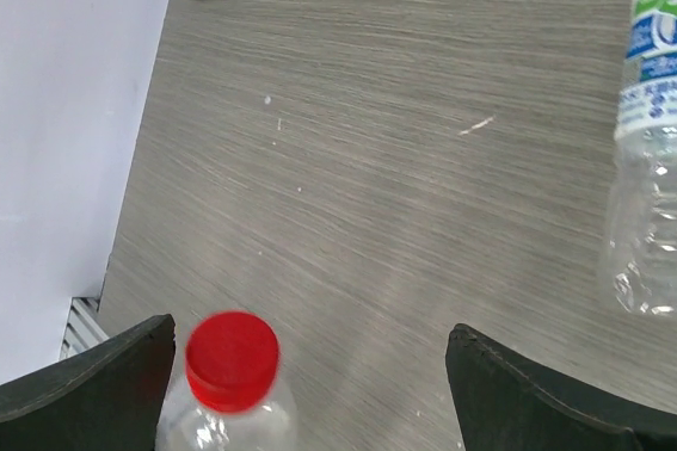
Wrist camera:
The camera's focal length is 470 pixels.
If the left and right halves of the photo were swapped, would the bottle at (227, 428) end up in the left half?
No.
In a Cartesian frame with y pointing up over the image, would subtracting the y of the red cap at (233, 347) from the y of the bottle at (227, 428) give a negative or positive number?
Negative.
